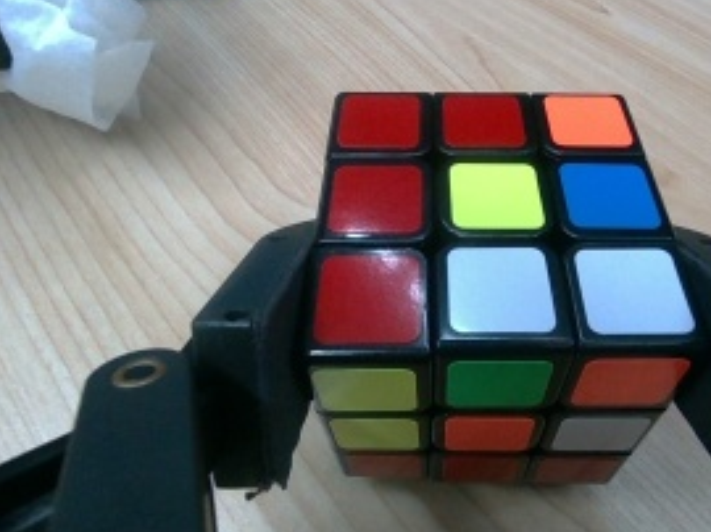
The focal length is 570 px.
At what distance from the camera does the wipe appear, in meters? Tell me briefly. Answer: Along the camera's viewing axis, the wipe is 0.15 metres out.
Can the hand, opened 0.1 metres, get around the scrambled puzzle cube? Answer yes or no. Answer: yes
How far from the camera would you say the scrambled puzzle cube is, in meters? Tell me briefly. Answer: The z-distance from the camera to the scrambled puzzle cube is 0.07 metres.
